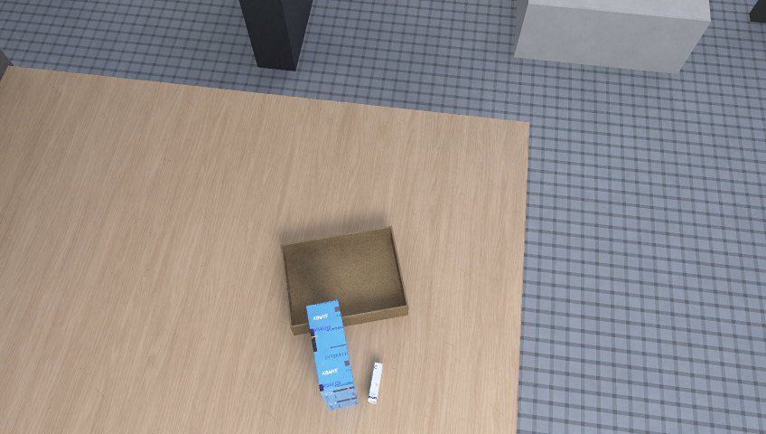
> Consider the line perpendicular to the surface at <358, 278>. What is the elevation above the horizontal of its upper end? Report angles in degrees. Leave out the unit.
90
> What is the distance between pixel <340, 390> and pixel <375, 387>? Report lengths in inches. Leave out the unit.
4.8
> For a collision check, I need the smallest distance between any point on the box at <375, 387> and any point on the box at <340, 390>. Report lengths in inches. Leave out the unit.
0.7
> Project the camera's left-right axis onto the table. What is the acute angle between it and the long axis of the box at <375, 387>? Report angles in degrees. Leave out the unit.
80
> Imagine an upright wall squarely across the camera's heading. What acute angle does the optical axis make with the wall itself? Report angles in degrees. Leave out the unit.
26
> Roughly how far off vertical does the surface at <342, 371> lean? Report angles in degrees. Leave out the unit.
90
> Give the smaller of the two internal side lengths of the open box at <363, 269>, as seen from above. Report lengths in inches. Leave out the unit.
5.7
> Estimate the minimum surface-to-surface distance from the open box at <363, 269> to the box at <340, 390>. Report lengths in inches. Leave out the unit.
0.2
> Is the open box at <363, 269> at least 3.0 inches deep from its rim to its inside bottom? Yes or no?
No.
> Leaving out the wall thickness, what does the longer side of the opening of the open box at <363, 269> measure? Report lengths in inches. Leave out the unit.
7.5
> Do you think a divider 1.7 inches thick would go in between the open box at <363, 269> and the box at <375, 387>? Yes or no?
Yes.
